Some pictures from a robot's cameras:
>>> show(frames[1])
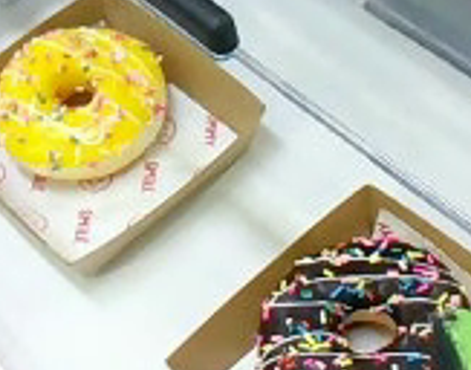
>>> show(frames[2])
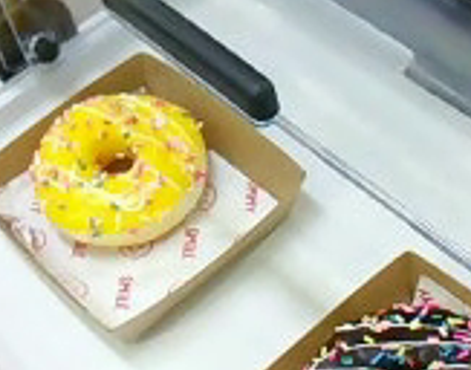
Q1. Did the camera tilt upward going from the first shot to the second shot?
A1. yes

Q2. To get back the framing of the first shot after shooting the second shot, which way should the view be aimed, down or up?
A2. down

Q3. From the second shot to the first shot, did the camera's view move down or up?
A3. down

